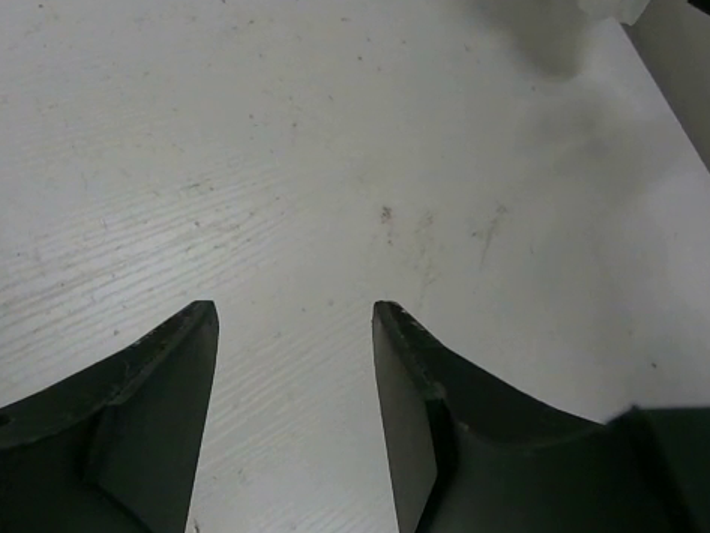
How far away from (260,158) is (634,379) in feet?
1.000

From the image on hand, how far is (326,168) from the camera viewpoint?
0.340 metres

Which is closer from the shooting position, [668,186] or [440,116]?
[440,116]

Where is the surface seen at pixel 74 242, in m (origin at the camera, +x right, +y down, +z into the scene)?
(-0.127, -0.011, 0.254)

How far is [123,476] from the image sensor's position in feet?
0.263

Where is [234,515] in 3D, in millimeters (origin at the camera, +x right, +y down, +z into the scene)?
(-54, 111, 259)

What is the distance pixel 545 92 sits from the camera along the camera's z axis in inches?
18.72

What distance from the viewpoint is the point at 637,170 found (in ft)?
1.673

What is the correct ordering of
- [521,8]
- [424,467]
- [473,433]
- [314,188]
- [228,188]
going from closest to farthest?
1. [473,433]
2. [424,467]
3. [228,188]
4. [314,188]
5. [521,8]

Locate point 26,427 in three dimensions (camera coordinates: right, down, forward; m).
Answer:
(-0.041, 0.020, 0.070)

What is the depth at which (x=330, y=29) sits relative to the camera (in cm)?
37.3

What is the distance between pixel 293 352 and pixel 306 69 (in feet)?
0.569

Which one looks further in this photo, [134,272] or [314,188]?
[314,188]

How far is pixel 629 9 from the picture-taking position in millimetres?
448

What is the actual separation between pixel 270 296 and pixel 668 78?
1.700ft

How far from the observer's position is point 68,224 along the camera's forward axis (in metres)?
0.255

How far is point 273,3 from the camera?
1.165 feet

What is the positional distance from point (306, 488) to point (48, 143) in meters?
0.203

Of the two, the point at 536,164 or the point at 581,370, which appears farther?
the point at 536,164

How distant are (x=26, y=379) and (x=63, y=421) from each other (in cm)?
18.6

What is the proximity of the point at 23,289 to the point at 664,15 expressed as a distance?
0.622 meters

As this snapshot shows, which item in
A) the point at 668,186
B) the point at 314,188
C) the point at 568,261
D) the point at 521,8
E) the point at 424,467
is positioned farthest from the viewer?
the point at 668,186

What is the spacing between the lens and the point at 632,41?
589 mm
